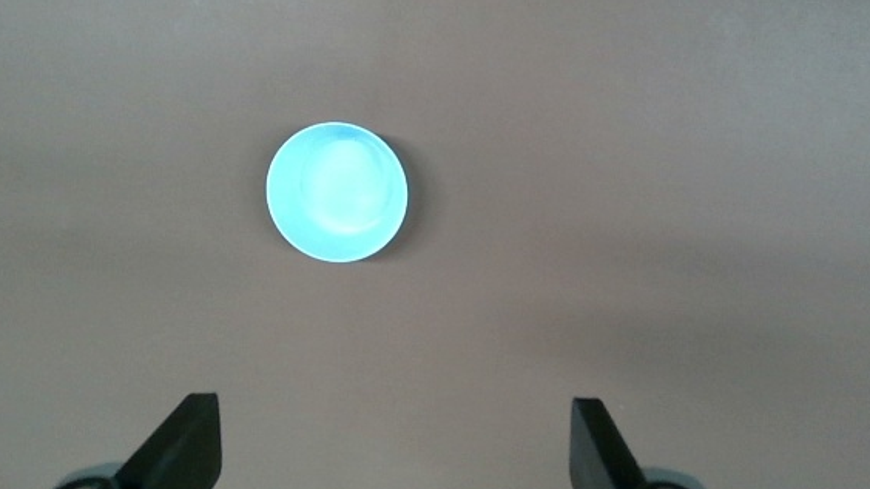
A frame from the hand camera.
From the viewpoint of this photo, the blue bowl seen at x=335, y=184 is 0.539 m away.
For the TCP to aim directly at the blue bowl, the required in-plane correction is 0.080 m to the left and 0.024 m up.
